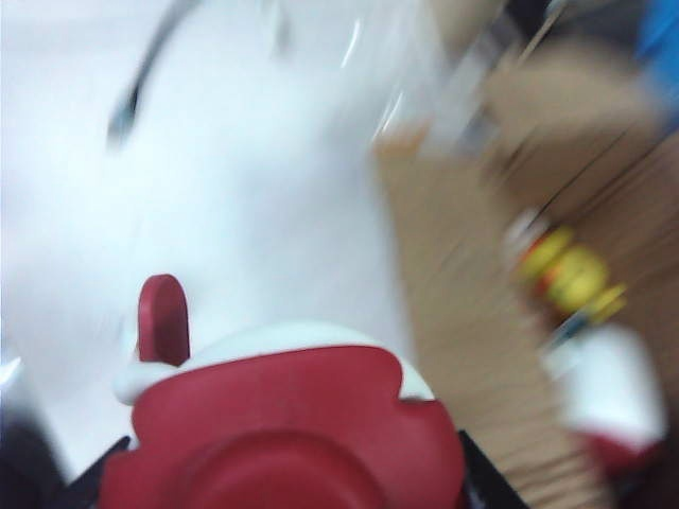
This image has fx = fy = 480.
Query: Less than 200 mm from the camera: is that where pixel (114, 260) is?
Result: no
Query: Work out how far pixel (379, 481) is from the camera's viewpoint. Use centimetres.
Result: 6.9
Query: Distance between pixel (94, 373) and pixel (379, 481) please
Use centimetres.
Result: 26.6
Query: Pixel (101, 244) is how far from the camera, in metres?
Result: 0.310
